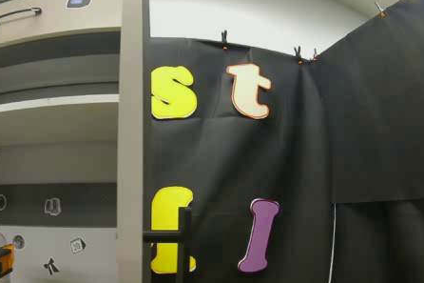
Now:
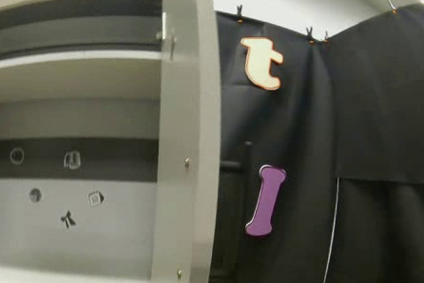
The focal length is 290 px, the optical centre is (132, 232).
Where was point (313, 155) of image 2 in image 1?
[307, 183]
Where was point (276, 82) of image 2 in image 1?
[264, 110]
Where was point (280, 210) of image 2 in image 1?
[275, 243]
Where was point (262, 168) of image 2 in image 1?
[253, 202]
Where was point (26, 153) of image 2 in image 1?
[8, 200]
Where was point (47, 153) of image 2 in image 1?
[28, 200]
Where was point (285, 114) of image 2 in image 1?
[276, 143]
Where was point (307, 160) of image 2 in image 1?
[301, 189]
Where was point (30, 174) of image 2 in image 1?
[13, 221]
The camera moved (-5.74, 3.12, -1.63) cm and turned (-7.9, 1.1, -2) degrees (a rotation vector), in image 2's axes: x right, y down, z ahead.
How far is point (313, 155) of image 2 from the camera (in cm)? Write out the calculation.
In image 1: (307, 183)
Lens distortion: too large to triangulate
Depth by eye ≈ 88.2 cm
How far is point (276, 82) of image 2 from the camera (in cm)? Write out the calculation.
In image 1: (264, 110)
Lens distortion: too large to triangulate
Depth by eye ≈ 81.4 cm
